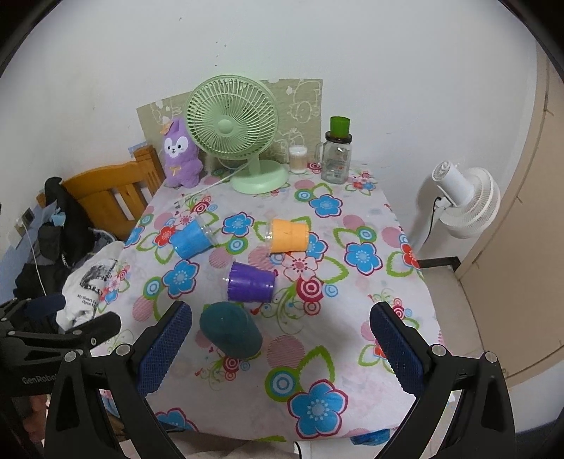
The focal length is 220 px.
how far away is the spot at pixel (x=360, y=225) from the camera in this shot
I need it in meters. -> roughly 0.478 m
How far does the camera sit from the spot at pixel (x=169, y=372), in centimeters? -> roughly 27.8 cm
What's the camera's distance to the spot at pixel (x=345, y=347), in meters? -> roughly 0.300 m
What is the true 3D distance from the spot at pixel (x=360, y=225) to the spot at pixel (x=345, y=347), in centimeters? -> roughly 28.2 cm
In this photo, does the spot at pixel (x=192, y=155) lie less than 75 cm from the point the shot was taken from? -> yes
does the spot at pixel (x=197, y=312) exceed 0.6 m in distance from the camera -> no
